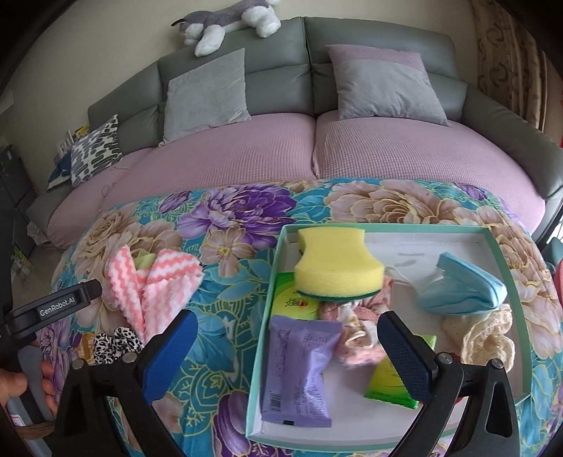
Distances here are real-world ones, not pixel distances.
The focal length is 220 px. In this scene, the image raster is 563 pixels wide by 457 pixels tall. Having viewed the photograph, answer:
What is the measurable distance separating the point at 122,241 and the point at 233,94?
26.11 inches

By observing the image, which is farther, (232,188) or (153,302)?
(232,188)

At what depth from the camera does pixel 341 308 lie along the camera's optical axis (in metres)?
0.178

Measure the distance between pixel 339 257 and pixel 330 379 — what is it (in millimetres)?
112

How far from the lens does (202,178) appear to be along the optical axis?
1.477 ft

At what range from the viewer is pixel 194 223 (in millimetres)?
339

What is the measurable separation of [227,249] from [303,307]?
0.481 ft

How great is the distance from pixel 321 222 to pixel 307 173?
0.201 m

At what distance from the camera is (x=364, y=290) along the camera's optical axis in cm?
16.9

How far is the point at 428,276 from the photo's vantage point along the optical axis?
21.0 centimetres

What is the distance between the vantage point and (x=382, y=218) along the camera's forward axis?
0.929ft

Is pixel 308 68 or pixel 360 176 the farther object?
pixel 308 68

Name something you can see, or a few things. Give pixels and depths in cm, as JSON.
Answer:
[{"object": "shallow green-rimmed tray", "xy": [272, 288], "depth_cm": 21.3}, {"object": "curved yellow sponge", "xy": [334, 266], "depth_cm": 17.4}]

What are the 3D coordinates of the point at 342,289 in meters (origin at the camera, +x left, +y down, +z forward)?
(-0.046, 0.033, 0.168)

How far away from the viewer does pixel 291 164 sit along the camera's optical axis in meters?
0.454

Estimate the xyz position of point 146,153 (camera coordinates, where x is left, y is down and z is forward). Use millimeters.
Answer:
(705, -482, 861)

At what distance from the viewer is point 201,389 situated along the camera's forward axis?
17.4cm

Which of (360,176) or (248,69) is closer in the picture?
(360,176)
